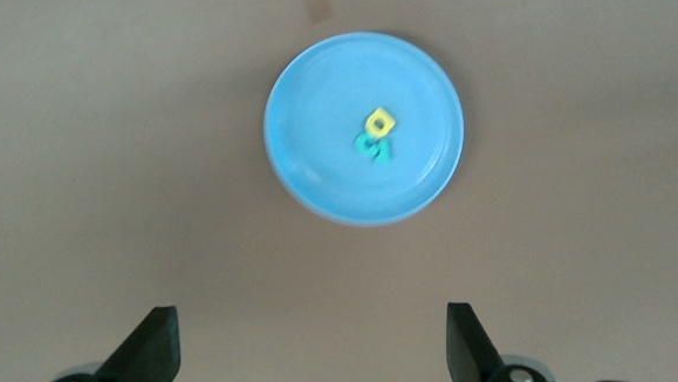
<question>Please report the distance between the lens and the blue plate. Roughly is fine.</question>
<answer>485 millimeters</answer>
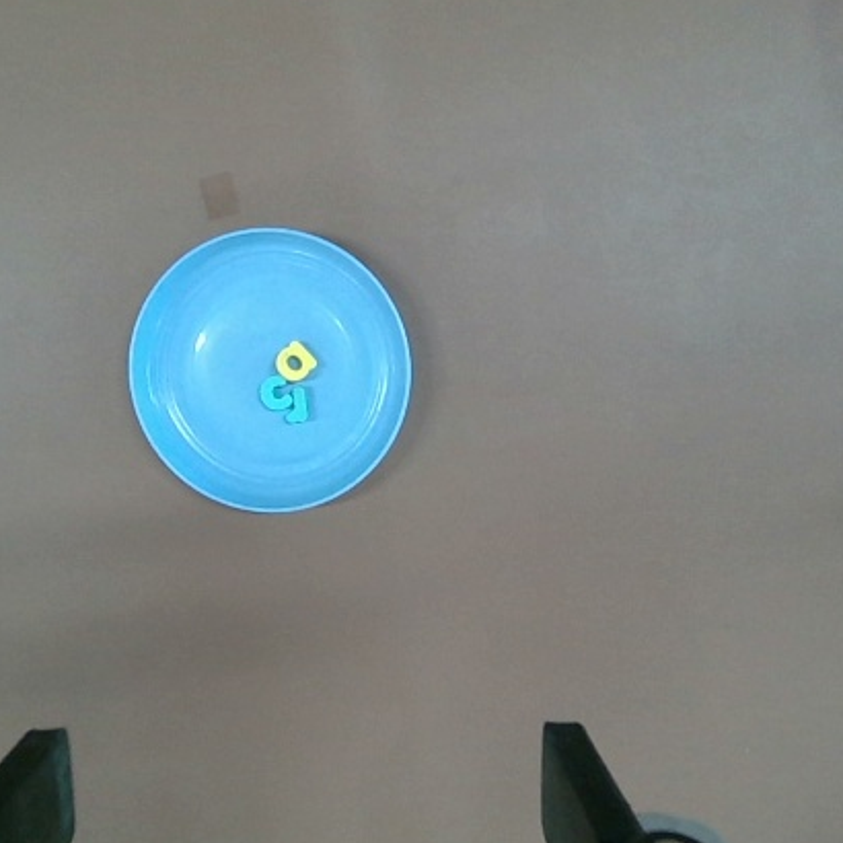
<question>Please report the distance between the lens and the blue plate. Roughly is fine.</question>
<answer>563 millimeters</answer>
